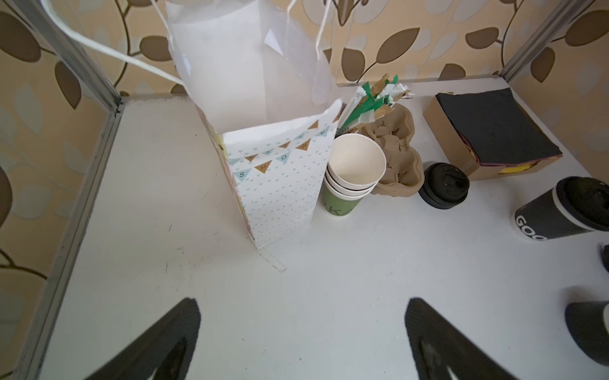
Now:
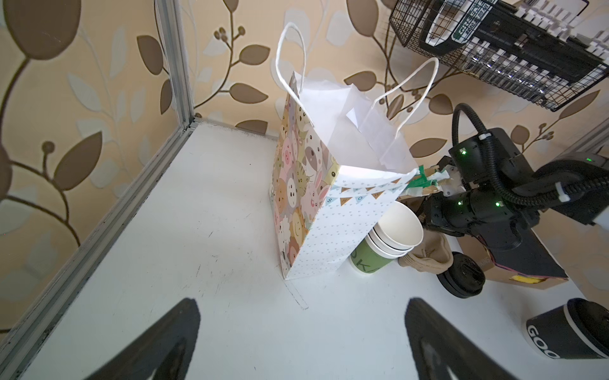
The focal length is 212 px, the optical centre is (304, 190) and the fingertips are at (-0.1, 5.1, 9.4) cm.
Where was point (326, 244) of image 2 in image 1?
[278, 210]
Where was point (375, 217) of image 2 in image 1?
[320, 167]
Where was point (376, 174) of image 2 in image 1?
[280, 128]
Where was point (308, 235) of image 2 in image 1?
[247, 212]
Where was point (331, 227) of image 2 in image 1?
[271, 195]
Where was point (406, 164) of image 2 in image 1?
[334, 92]
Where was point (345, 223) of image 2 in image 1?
[286, 185]
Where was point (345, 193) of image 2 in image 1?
[257, 160]
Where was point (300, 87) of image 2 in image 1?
[181, 27]
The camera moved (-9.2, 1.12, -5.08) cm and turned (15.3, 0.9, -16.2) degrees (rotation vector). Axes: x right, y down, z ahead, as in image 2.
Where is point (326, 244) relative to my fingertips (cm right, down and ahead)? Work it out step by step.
In image 1: (278, 210)
Lens distortion: small
Corrected for the turn = (278, 210) rotated by (-15.3, -0.9, 16.2) degrees = (260, 260)
Disparity in x = 260 - 326 = -66 px
Pixels from centre = 260 - 304 = -44 px
Depth = (focal length * move right - pixels from centre * move ahead) / disparity = (212 * (-9.2) - (-44) * (-5.08)) / (-66) = (-1950.4 - 223.52) / (-66) = -2173.92 / (-66) = 32.9 cm
Right of the camera: about 3.4 cm
Down from the camera: about 7.9 cm
From the fingertips = (right, down, depth) - fingertips = (3.4, 7.9, 32.9) - (-0.1, 5.1, 9.4) = (3.5, 2.8, 23.5) cm
If I closed now, would that point be between the fingertips? no
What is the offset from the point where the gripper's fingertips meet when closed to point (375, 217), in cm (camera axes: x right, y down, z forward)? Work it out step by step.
In image 1: (320, 167)
Lens distortion: small
Corrected for the turn = (320, 167) rotated by (-15.3, -0.9, 16.2) degrees = (315, 228)
Disparity in x = 315 - 375 = -60 px
Pixels from centre = 315 - 304 = 11 px
Depth = (focal length * move right - pixels from centre * move ahead) / disparity = (212 * (-9.2) - 11 * (-5.08)) / (-60) = (-1950.4 - (-55.88)) / (-60) = -1894.52 / (-60) = 31.6 cm
Right of the camera: about 10.6 cm
Down from the camera: about 3.8 cm
From the fingertips = (right, down, depth) - fingertips = (10.6, 3.8, 31.6) - (-0.1, 5.1, 9.4) = (10.7, -1.3, 22.2) cm
If I closed now, would that point be between the fingertips? no
